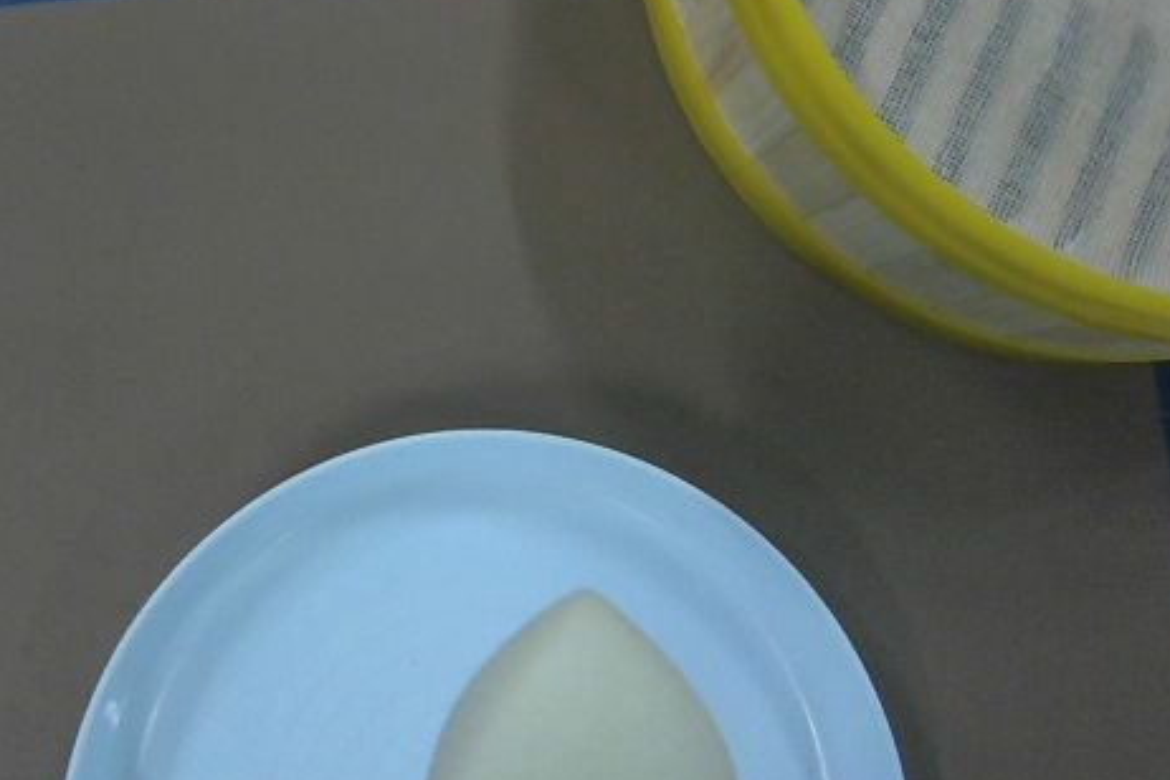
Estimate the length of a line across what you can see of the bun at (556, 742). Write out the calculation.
Physical span ~ 4.2 cm
Edges: (439, 742), (725, 742)
Span in pixels = 725 - 439 = 286 px
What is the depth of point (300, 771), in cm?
26.3
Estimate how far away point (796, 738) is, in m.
0.267
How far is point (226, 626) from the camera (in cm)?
26.2
